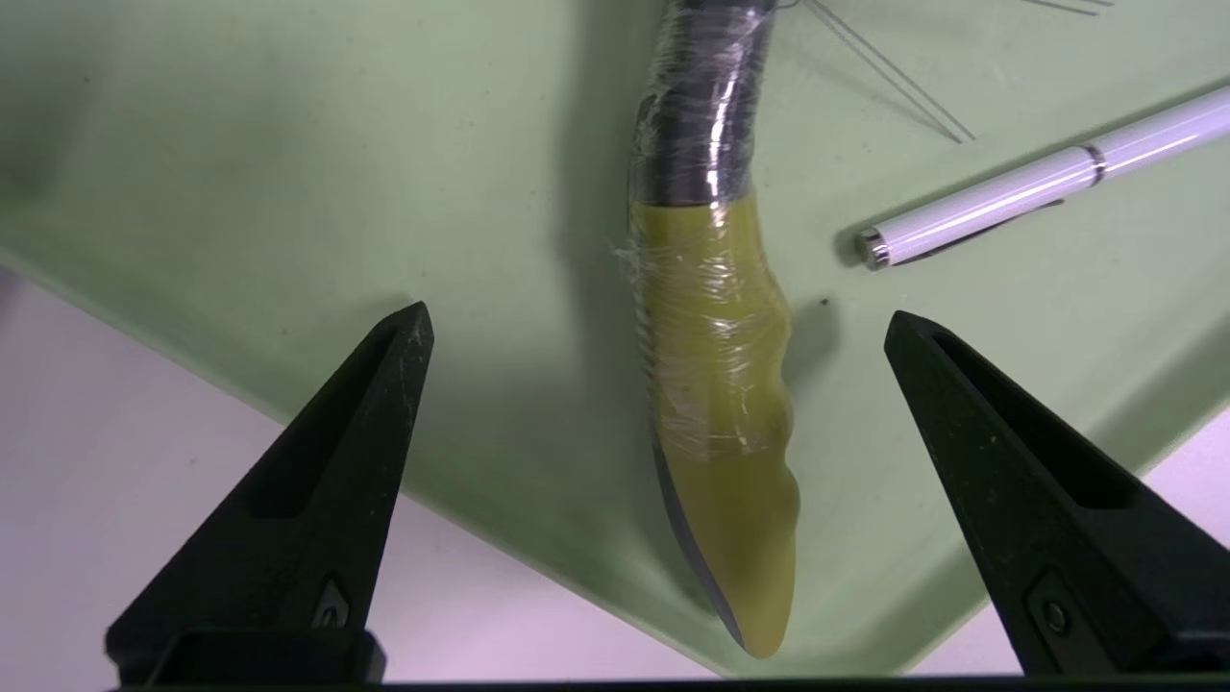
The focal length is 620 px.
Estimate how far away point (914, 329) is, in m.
0.112
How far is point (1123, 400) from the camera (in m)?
0.150
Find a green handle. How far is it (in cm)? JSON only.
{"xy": [722, 385], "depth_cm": 11.2}
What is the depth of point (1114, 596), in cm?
6.7
